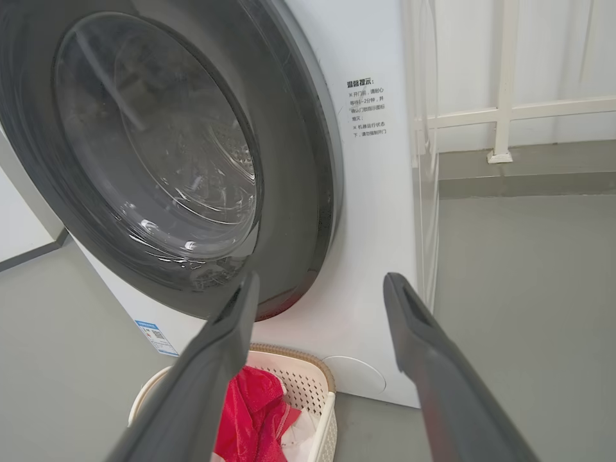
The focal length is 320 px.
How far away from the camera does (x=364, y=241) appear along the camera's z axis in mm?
362

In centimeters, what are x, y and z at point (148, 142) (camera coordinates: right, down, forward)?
(-22.6, -12.5, 45.1)

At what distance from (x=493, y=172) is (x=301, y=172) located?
1035mm

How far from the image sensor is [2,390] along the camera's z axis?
80.0 cm

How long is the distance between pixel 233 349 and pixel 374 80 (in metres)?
0.261

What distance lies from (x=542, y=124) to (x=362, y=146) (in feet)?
3.954

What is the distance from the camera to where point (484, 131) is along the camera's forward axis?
1.219 m

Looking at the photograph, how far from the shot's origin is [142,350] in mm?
817

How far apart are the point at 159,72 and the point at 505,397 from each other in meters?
0.703

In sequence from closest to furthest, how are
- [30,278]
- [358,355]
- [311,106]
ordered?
1. [311,106]
2. [358,355]
3. [30,278]

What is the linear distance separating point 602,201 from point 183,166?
1.179 metres

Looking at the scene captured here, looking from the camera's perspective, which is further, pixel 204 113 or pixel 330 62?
pixel 204 113

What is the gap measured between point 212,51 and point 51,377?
0.982m

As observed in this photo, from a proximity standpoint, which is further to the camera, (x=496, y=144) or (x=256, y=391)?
(x=496, y=144)

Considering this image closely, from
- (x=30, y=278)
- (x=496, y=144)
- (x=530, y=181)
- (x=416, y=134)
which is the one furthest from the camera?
(x=30, y=278)

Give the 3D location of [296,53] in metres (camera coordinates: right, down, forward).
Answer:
(-0.010, -0.136, 0.251)

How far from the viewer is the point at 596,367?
51.4cm

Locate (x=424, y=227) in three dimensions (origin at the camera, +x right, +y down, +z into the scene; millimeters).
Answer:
(145, -4, 392)

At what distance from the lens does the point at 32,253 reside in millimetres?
1638

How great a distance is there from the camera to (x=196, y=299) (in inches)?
19.04

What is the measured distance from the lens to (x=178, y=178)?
46.7cm

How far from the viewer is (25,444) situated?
632mm
